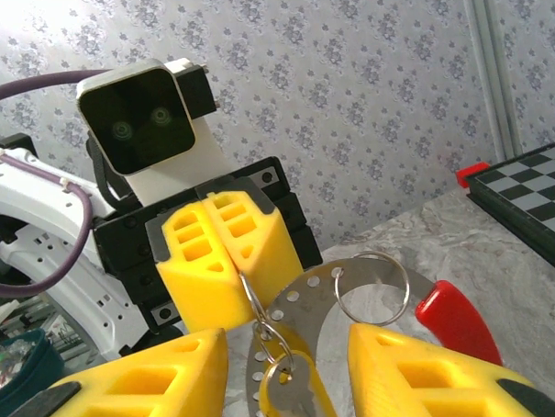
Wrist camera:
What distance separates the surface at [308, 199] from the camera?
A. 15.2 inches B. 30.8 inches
B
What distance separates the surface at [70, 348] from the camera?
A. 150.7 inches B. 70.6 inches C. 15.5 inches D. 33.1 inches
D
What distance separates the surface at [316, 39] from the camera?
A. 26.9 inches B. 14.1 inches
A
